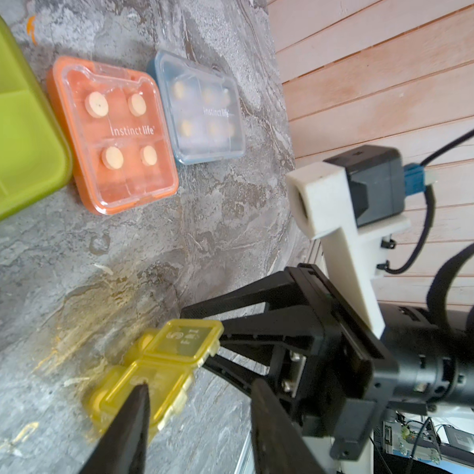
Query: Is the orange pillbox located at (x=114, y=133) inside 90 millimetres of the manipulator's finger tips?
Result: no
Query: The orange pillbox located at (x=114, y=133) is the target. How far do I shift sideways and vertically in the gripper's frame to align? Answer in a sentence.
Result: Move the gripper 44 millimetres left and 72 millimetres up.
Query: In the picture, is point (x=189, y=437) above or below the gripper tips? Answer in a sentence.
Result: Point (x=189, y=437) appears below the gripper tips in the picture.
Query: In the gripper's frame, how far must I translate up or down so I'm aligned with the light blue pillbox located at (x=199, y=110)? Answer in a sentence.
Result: It's 80 millimetres up in the gripper's frame.
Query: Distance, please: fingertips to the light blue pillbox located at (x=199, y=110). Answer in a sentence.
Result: It measures 170 millimetres.
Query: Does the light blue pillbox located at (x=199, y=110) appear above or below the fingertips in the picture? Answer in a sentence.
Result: In the picture, the light blue pillbox located at (x=199, y=110) is above the fingertips.
